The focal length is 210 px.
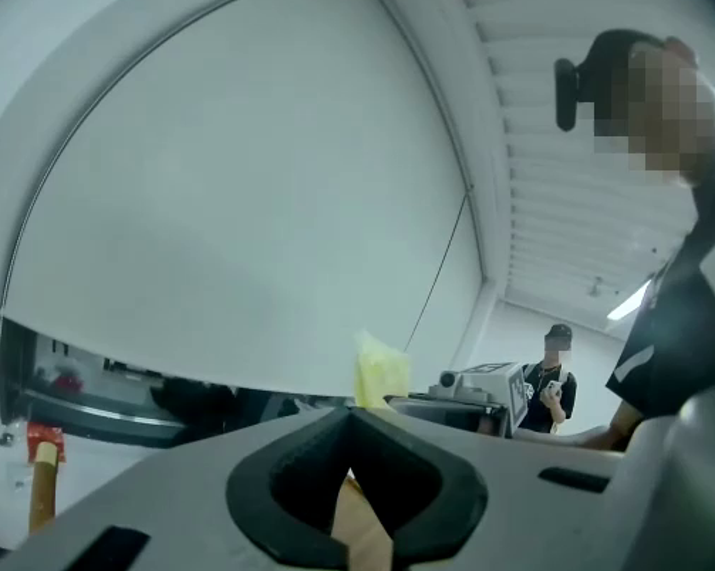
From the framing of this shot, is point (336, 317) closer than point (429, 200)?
Yes

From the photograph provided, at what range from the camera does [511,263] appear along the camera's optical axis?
281.4cm

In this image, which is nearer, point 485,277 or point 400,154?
point 400,154

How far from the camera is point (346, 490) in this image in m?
0.434

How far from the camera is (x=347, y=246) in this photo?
2.683ft

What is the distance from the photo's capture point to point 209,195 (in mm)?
439

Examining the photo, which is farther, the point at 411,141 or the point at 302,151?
the point at 411,141

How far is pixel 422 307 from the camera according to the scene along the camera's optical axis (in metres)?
1.472

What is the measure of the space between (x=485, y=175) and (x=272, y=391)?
2.019 metres

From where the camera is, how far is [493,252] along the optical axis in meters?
2.358

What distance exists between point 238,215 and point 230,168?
0.122m

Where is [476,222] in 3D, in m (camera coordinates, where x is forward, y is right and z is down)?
(2.014, 1.203, -0.652)

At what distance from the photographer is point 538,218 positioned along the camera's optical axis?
1889 millimetres

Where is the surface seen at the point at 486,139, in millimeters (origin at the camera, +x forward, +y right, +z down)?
(1234, 894, -1019)

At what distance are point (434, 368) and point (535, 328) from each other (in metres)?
2.446

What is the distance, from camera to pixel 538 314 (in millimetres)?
3120

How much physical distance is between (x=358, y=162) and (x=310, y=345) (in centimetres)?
72.1
